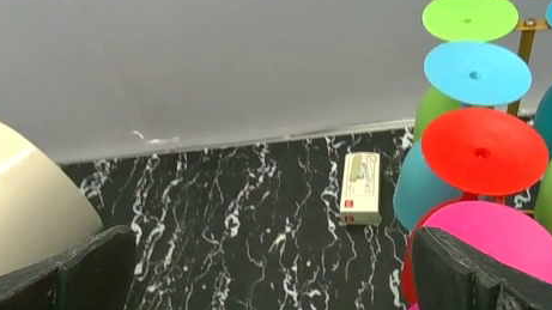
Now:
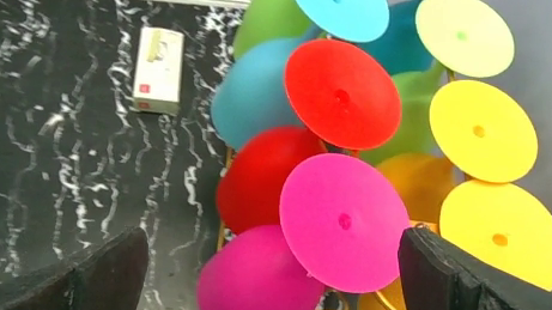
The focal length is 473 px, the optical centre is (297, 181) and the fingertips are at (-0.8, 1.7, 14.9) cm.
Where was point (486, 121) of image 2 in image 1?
out of view
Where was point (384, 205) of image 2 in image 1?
[535, 245]
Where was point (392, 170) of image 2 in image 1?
out of view
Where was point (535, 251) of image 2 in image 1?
out of view
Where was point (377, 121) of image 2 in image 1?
[522, 168]
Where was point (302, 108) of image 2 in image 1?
[440, 168]
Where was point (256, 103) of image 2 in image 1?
[425, 187]
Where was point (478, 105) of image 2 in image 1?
out of view
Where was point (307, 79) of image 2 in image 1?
[443, 144]
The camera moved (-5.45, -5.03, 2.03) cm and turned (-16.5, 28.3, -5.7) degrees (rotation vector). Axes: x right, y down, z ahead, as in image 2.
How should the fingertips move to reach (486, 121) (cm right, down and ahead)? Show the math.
In image 1: out of view, so can't triangulate
Estimated depth ~ 30.4 cm
Right of the camera = (x - centre x) * depth / focal length = (486 - 297) * 30.4 / 473 = 12.1 cm
Down from the camera = (y - centre y) * depth / focal length = (121 - 181) * 30.4 / 473 = -3.9 cm
From the fingertips = (right, down, depth) - fingertips = (12.1, -3.9, 30.4) - (-0.8, 1.7, 14.9) = (12.9, -5.6, 15.5) cm
Between the fingers? no
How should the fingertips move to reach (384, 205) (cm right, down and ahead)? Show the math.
In image 1: (535, 245)
Lens distortion: small
Without the rotation = (535, 245) rotated by (16.5, -28.3, 5.7) degrees = (283, 116)
Disparity in x = 283 - 384 = -101 px
Pixels from centre = 283 - 297 = -14 px
Depth = (focal length * move right - pixels from centre * move ahead) / disparity = (473 * (-5.45) - (-14) * 2.03) / (-101) = (-2577.85 - (-28.42)) / (-101) = -2549.43 / (-101) = 25.2 cm
Right of the camera = (x - centre x) * depth / focal length = (384 - 297) * 25.2 / 473 = 4.6 cm
Down from the camera = (y - centre y) * depth / focal length = (205 - 181) * 25.2 / 473 = 1.3 cm
From the fingertips = (right, down, depth) - fingertips = (4.6, 1.3, 25.2) - (-0.8, 1.7, 14.9) = (5.4, -0.4, 10.3) cm
Between the fingers? no
